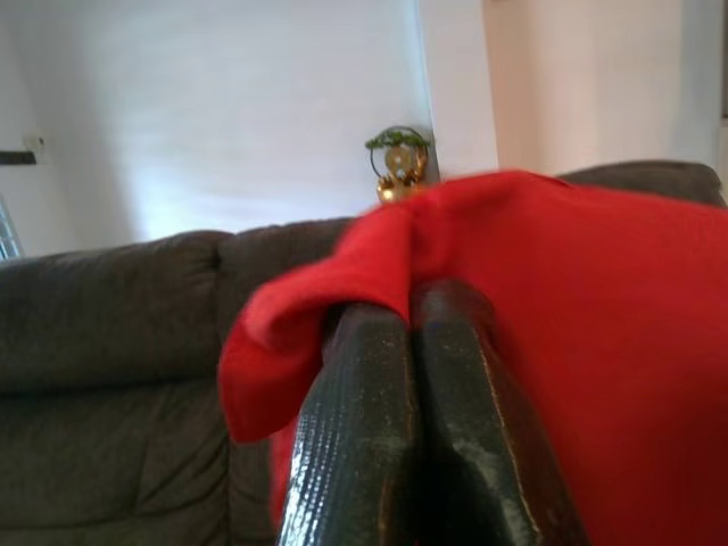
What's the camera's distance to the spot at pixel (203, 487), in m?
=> About 0.678 metres from the camera.
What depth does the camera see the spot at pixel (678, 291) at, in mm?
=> The camera is 92 millimetres from the spot at pixel (678, 291).
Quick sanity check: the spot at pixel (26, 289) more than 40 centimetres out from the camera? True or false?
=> True
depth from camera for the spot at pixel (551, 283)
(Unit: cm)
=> It's about 10.0 centimetres away.
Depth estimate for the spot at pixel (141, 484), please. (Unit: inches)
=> 27.1 inches.
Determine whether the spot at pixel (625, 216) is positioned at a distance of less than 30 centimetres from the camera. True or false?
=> True
